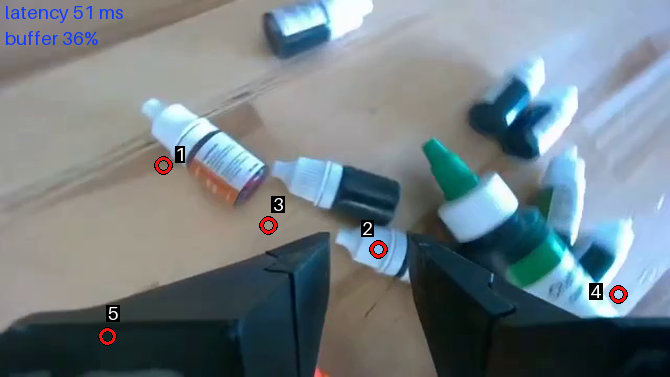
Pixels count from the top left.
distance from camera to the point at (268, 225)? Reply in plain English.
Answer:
The point at (268, 225) sits about 5.3 inches away.
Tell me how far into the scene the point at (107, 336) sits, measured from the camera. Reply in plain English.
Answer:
The point at (107, 336) sits about 1.4 inches away.
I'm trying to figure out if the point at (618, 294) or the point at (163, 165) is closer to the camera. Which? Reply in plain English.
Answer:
That's the point at (163, 165).
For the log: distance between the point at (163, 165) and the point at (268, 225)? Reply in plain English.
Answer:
Approximately 1.8 inches.
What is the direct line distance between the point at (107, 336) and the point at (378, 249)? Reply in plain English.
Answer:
They're about 3.8 inches apart.
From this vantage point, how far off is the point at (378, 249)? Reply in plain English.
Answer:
4.9 inches.
